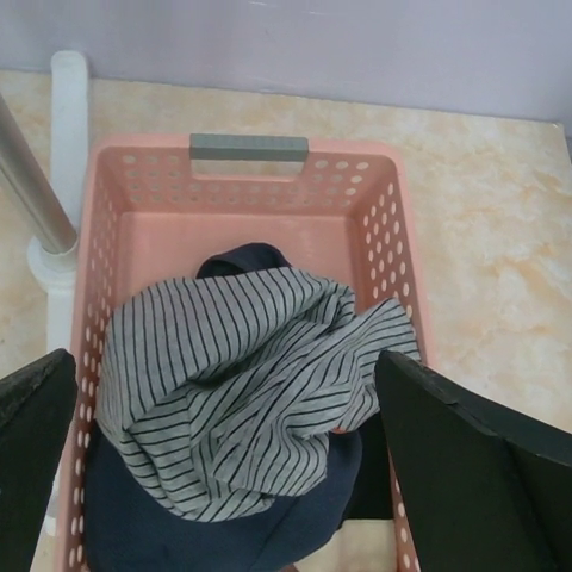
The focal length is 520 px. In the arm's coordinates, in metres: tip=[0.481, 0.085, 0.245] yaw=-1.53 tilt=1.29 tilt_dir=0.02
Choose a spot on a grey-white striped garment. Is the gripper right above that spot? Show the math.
Grey-white striped garment: pixel (241, 354)
Spot straight below the gripper: (215, 425)
Error right in the picture ~ 0.012 m
Error up in the picture ~ 0.036 m
Picture right, in the arm's axes = (cos(yaw), sin(yaw)) = (cos(-1.53), sin(-1.53)) = (0.041, -0.999)
Picture up, in the arm's axes = (-sin(yaw), cos(yaw)) = (0.999, 0.041)
Move = error right * picture right + error up * picture up = 0.012 * (0.041, -0.999) + 0.036 * (0.999, 0.041) = (0.036, -0.011) m
Goal = tip + move = (0.481, 0.085) + (0.036, -0.011) = (0.517, 0.074) m
Distance to move = sqrt(0.036**2 + (-0.011)**2) = 0.038 m
Lined up (within 0.02 m)? 0.038 >= 0.02, so no
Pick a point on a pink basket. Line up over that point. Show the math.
Pink basket: pixel (167, 215)
Spot straight below the gripper: (215, 425)
Error right in the picture ~ -0.039 m
Error up in the picture ~ 0.180 m
Picture right, in the arm's axes = (cos(yaw), sin(yaw)) = (cos(-1.53), sin(-1.53)) = (0.041, -0.999)
Picture up, in the arm's axes = (-sin(yaw), cos(yaw)) = (0.999, 0.041)
Move = error right * picture right + error up * picture up = -0.039 * (0.041, -0.999) + 0.180 * (0.999, 0.041) = (0.178, 0.046) m
Goal = tip + move = (0.481, 0.085) + (0.178, 0.046) = (0.659, 0.131) m
Distance to move = sqrt(0.178**2 + 0.046**2) = 0.184 m
Lined up before moving (within 0.02 m)? 0.184 >= 0.02, so no
